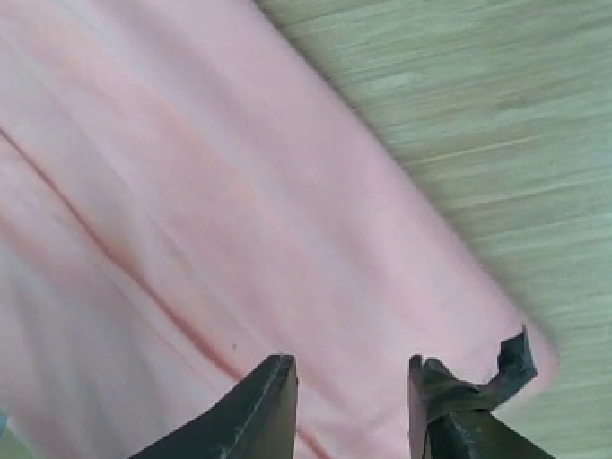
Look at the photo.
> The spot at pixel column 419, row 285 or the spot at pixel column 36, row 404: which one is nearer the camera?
the spot at pixel column 419, row 285
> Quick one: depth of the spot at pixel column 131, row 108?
31.1 centimetres
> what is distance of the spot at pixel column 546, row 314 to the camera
28.5 centimetres
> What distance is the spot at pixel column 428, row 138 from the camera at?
28.5 centimetres
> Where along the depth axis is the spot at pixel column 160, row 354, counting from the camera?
32.7 centimetres
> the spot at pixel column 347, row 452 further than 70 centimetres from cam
no
